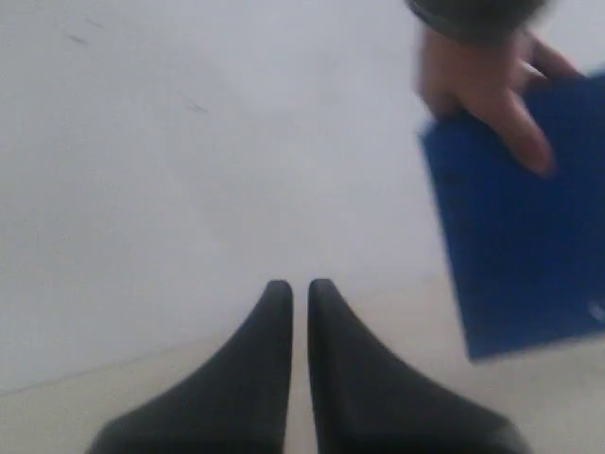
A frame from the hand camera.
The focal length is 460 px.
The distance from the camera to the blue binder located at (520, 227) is 11.1 in.
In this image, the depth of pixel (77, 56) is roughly 19.7 in.
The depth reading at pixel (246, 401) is 2.4 in.
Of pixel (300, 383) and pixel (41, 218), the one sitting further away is pixel (41, 218).
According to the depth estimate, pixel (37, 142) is 20.3 in from the camera.
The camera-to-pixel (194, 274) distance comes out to 25.0 in.
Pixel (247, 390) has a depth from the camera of 2.6 in.
